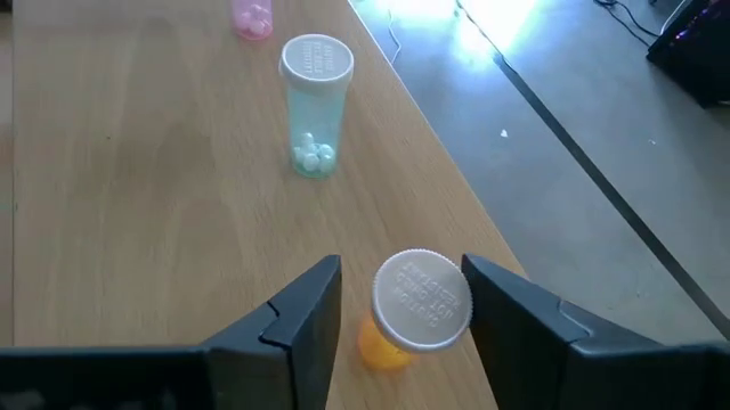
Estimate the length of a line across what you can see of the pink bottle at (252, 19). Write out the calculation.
Actual size ~ 2.3 cm
Opposite edges: (232, 19), (272, 19)
Size in pixels = 272 - 232 = 40 px
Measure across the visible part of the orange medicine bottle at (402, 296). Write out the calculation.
Actual size ~ 2.4 cm
Opposite edges: (386, 261), (428, 351)
Size in pixels = sqrt((428 - 386)**2 + (351 - 261)**2) = 99 px
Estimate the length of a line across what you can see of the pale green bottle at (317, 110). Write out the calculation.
Actual size ~ 6.5 cm
Opposite edges: (317, 34), (317, 178)
Size in pixels = 178 - 34 = 144 px
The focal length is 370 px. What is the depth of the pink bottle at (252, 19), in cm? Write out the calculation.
Depth = focal length * actual size / size in pixels = 370 * 2.3 / 40 = 21.3 cm
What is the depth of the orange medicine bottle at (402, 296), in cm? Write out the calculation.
Depth = focal length * actual size / size in pixels = 370 * 2.4 / 99 = 9.0 cm
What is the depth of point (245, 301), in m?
0.145
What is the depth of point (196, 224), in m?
0.157
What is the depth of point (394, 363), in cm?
13.8
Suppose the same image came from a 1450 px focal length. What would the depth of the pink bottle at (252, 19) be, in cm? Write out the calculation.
Depth = focal length * actual size / size in pixels = 1450 * 2.3 / 40 = 83.4 cm
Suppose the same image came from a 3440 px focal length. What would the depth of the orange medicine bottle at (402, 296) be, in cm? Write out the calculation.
Depth = focal length * actual size / size in pixels = 3440 * 2.4 / 99 = 83.4 cm
